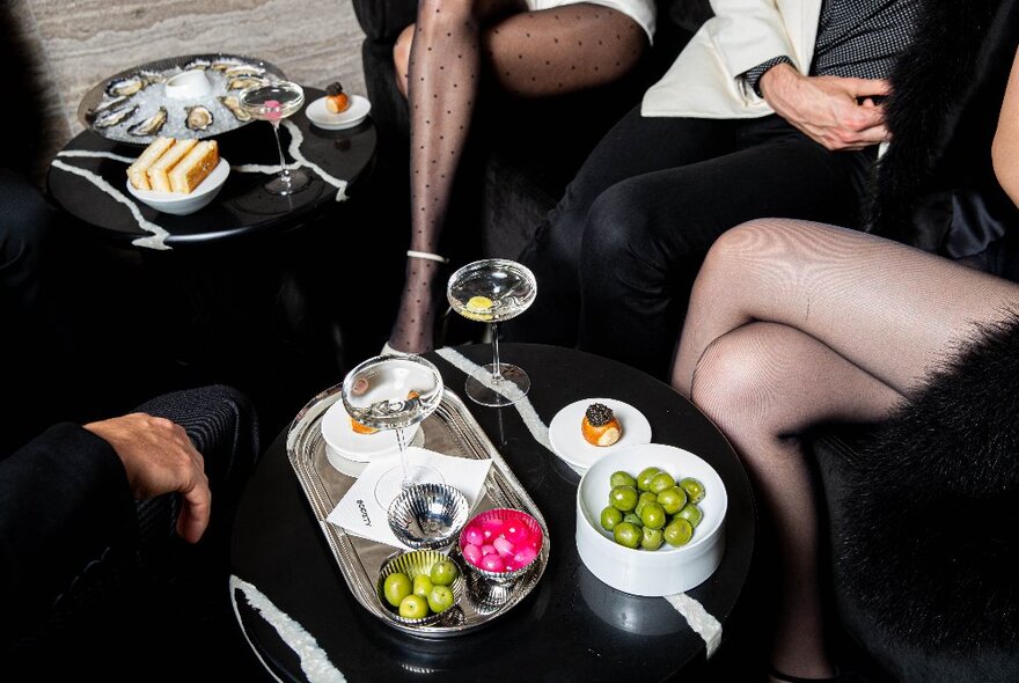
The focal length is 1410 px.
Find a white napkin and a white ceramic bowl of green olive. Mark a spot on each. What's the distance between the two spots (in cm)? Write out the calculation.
White napkin: at (375, 514), depth ≈ 137.9 cm
White ceramic bowl of green olive: at (651, 520), depth ≈ 129.1 cm
Gap across the image ≈ 26.1 cm
Depth gap = 137.9 − 129.1 = 8.8 cm
Straight-line distance = √(gap across the image² + depth gap²) = √(26.1² + 8.8²) = 27.5 cm
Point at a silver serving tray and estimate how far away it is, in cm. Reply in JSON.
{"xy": [375, 553], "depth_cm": 134.9}
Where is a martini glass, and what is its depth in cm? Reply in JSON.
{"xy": [492, 308], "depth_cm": 148.9}
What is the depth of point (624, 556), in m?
1.269
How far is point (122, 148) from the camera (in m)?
2.023
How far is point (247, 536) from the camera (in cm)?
136.4
